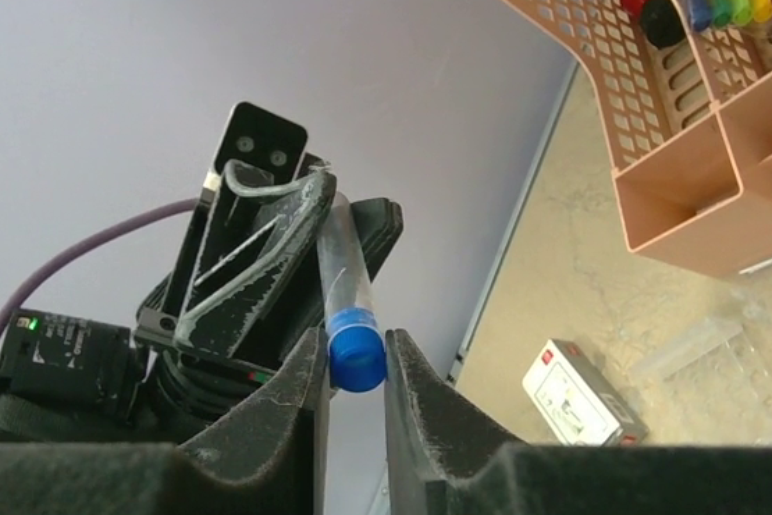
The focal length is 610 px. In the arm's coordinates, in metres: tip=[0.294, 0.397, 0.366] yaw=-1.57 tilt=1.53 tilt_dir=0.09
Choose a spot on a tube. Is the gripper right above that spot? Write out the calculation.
Tube: pixel (347, 276)
Going straight down, the gripper lands: right of the image
Gap right in the image ≈ 0.000 m
Gap up in the image ≈ 0.017 m
Image right, in the arm's axes = (cos(yaw), sin(yaw)) = (cos(-1.57), sin(-1.57)) = (0.001, -1.000)
Image up, in the arm's axes = (-sin(yaw), cos(yaw)) = (1.000, 0.001)
Move = gap right × image right + gap up × image up = 0.000 × (0.001, -1.000) + 0.017 × (1.000, 0.001) = (0.017, 0.000) m
Goal = tip + move = (0.294, 0.397) + (0.017, 0.000) = (0.311, 0.397) m
Distance to move = √(0.017² + 0.000²) = 0.017 m
Lined up (within 0.02 m)? 0.017 < 0.02, so yes
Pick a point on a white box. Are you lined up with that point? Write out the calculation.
White box: pixel (582, 394)
Going straight down, the gripper lands: right of the image
Gap right in the image ≈ -0.215 m
Gap up in the image ≈ 0.118 m
Image right, in the arm's axes = (cos(yaw), sin(yaw)) = (cos(-1.57), sin(-1.57)) = (0.001, -1.000)
Image up, in the arm's axes = (-sin(yaw), cos(yaw)) = (1.000, 0.001)
Move = gap right × image right + gap up × image up = -0.215 × (0.001, -1.000) + 0.118 × (1.000, 0.001) = (0.118, 0.215) m
Goal = tip + move = (0.294, 0.397) + (0.118, 0.215) = (0.412, 0.612) m
Distance to move = √(0.118² + 0.215²) = 0.245 m
Lined up (within 0.02 m)? 0.245 ≥ 0.02, so no
